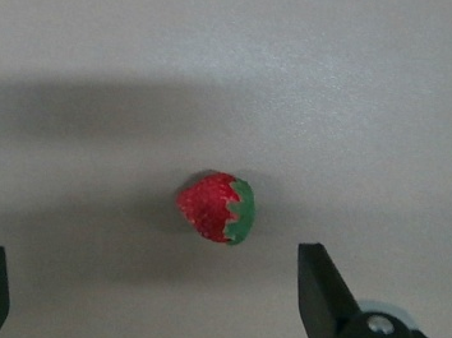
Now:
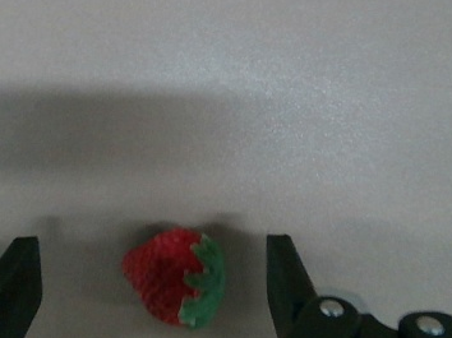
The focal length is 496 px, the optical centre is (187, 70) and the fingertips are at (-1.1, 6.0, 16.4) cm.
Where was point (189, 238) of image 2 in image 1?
[228, 179]
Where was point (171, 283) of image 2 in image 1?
[217, 211]
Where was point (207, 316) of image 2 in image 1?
[244, 232]
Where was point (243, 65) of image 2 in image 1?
[263, 47]
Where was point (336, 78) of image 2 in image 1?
[336, 55]
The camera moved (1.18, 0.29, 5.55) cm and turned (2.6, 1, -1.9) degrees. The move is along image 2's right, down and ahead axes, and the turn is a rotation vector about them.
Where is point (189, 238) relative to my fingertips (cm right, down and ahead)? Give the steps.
In image 1: (228, 179)
Lens distortion: small
Corrected for the turn = (228, 179) rotated by (-2.6, -1, 1.9) degrees = (216, 204)
Disparity in y = 204 - 238 = -34 px
Pixels from centre = 204 - 70 = 134 px
Depth = (focal length * move down - pixels from centre * move ahead) / disparity = (496 * 0.29 - 134 * 5.55) / (-34) = (143.84 - 743.7) / (-34) = -599.86 / (-34) = 17.6 cm
Right of the camera = (x - centre x) * depth / focal length = (189 - 187) * 17.6 / 496 = 0.1 cm
Down from the camera = (y - centre y) * depth / focal length = (238 - 70) * 17.6 / 496 = 6.0 cm
From the fingertips = (right, down, depth) - fingertips = (0.1, 6.0, 17.6) - (-1.1, 6.0, 16.4) = (1.2, 0.0, 1.2) cm
Between the fingers? maybe
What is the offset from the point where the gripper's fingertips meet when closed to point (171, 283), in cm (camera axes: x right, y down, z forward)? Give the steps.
In image 1: (217, 211)
Lens distortion: small
Corrected for the turn = (217, 211) rotated by (-2.6, -1, 1.9) degrees = (204, 236)
Disparity in y = 236 - 283 = -47 px
Pixels from centre = 236 - 70 = 166 px
Depth = (focal length * move down - pixels from centre * move ahead) / disparity = (496 * 0.29 - 166 * 5.55) / (-47) = (143.84 - 921.3) / (-47) = -777.46 / (-47) = 16.5 cm
Right of the camera = (x - centre x) * depth / focal length = (171 - 187) * 16.5 / 496 = -0.5 cm
Down from the camera = (y - centre y) * depth / focal length = (283 - 70) * 16.5 / 496 = 7.1 cm
From the fingertips = (right, down, depth) - fingertips = (-0.5, 7.1, 16.5) - (-1.1, 6.0, 16.4) = (0.6, 1.1, 0.1) cm
Between the fingers? maybe
